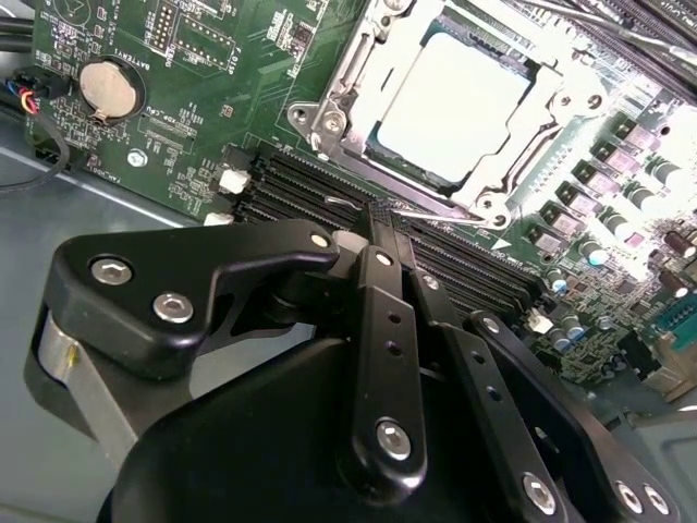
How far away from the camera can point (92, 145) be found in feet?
0.569

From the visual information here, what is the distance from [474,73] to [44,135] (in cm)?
16.6

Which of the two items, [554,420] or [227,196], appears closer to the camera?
[554,420]

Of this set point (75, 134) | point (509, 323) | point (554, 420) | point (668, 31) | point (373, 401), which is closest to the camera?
point (373, 401)

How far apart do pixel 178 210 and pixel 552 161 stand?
0.157m

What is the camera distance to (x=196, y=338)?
70 millimetres

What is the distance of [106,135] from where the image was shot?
0.561 feet

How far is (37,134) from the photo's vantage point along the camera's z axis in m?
0.170

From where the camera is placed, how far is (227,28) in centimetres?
14.9

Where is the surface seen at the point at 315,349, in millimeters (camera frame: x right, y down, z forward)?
(-6, 17, 84)

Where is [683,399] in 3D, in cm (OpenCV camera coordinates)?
(15.5, 6.5, 19.7)

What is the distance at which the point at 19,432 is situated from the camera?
237 mm

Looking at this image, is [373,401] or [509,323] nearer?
[373,401]

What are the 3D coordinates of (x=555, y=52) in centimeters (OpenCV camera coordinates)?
(7.2, -7.2, 14.8)

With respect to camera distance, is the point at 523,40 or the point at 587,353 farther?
the point at 587,353

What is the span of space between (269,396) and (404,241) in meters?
0.083

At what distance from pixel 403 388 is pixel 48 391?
6.5 centimetres

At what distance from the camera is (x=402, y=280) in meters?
0.124

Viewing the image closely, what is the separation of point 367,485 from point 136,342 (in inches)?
1.60

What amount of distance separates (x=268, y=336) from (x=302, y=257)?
0.022m

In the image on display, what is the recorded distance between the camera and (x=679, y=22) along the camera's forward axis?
14.2 centimetres

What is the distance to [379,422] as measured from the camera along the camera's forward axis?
0.065 m

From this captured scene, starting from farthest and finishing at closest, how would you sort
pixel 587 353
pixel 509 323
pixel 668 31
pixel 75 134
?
pixel 587 353
pixel 509 323
pixel 75 134
pixel 668 31
